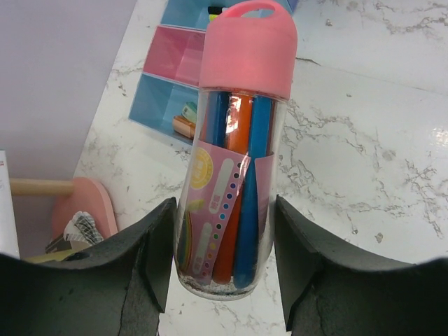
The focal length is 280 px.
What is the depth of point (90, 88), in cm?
55.1
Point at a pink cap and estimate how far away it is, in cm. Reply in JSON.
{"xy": [249, 52], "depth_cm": 10.9}
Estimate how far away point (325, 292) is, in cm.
6.8
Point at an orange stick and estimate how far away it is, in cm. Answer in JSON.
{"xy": [240, 111], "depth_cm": 11.4}
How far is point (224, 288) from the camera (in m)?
0.120
